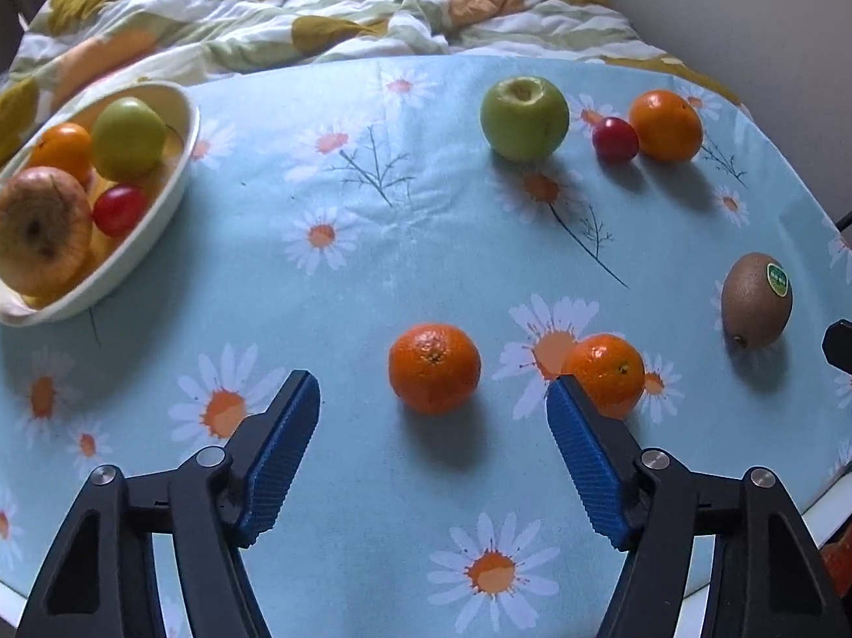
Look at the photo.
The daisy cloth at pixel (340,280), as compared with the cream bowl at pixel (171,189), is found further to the right in the image.
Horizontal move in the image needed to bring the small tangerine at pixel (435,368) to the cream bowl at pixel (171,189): left.
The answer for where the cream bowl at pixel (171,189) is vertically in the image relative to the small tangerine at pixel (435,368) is up.
